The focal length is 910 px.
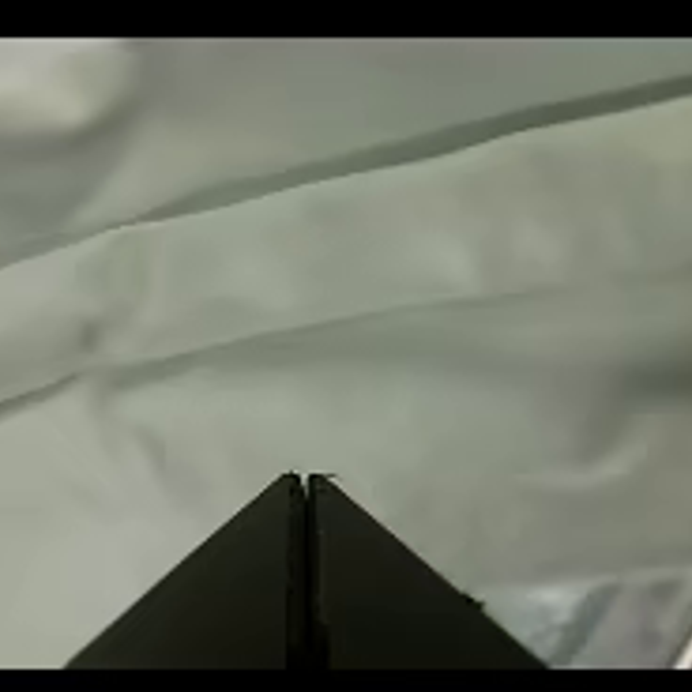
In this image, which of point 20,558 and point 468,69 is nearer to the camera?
point 20,558

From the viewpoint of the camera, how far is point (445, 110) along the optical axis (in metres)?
0.345

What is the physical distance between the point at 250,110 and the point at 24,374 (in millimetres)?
113

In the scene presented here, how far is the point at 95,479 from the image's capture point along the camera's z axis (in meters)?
0.266

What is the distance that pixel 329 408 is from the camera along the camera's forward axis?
31.4cm

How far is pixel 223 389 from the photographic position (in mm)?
291

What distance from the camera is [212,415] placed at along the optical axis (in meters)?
0.288

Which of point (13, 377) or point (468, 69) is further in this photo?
point (468, 69)

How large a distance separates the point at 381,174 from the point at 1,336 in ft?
0.480

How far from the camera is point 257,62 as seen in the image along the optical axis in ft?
0.985

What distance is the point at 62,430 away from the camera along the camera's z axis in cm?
26.1

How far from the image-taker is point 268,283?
30.1cm

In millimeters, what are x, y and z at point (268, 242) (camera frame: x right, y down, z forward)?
(-26, -34, 301)

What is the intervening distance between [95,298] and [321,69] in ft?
0.377

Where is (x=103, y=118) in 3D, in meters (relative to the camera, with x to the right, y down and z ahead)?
(-0.073, -0.068, 0.270)

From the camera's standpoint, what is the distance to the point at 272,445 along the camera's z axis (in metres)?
0.301

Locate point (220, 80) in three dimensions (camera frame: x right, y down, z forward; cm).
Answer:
(-4.1, -8.6, 29.2)

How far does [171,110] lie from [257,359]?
0.083 m

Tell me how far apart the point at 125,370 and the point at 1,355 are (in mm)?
37

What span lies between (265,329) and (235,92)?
0.255 ft
